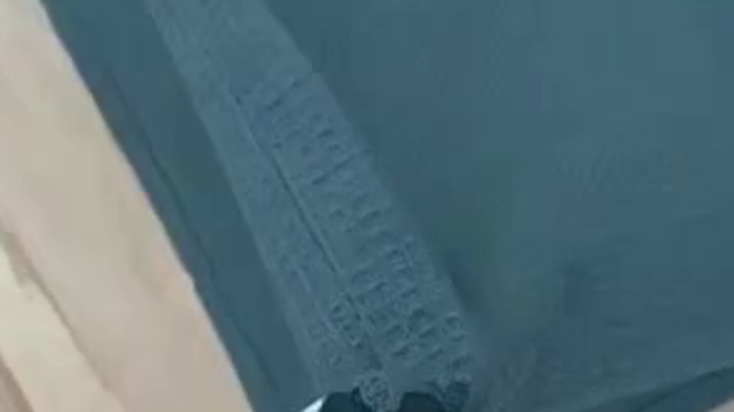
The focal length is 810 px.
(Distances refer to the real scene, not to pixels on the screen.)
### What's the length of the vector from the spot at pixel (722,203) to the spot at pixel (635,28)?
Estimated: 6.0 centimeters.

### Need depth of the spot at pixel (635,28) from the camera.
It's 26.1 centimeters away.

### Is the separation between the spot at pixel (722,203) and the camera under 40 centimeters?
yes

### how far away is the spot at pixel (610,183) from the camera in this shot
That's 25.8 centimeters.

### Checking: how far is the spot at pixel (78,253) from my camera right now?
I'd estimate 38.9 centimeters.

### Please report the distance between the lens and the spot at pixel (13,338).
It's about 40.0 centimeters away.

